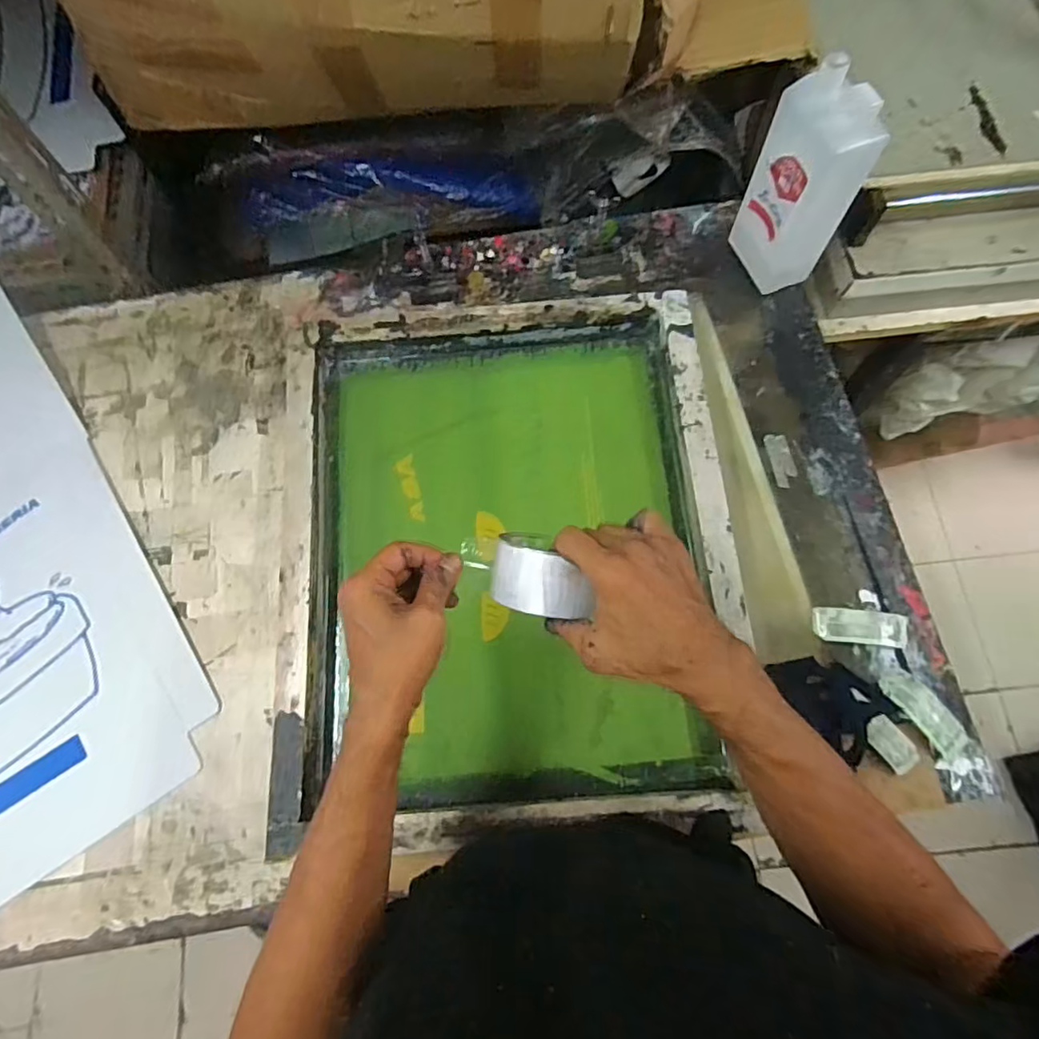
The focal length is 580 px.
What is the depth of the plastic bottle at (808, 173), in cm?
61.9
